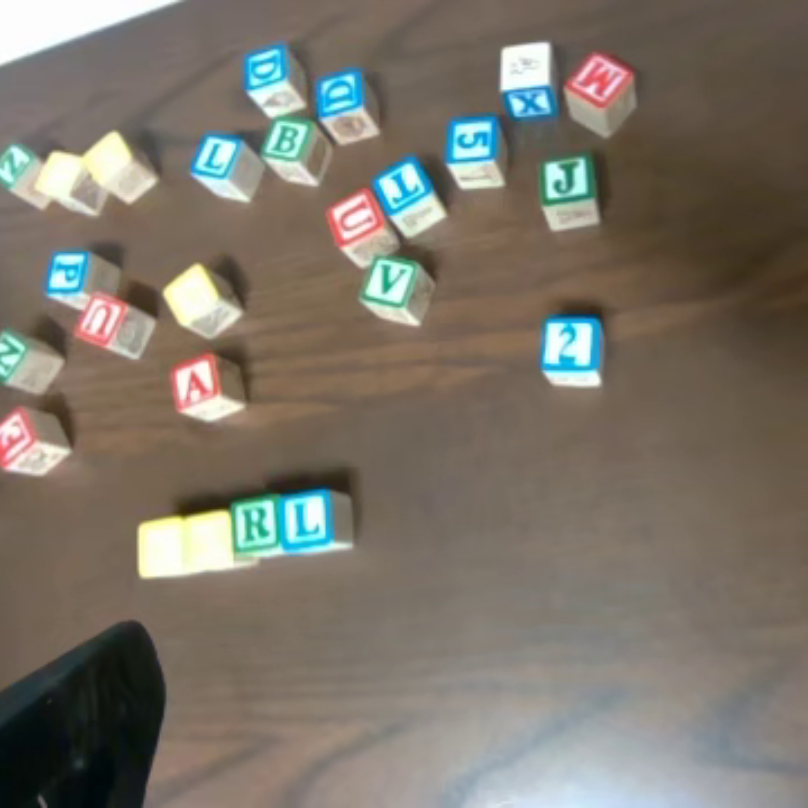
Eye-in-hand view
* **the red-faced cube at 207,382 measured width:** 0.040 meters
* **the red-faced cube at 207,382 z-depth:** 0.431 meters
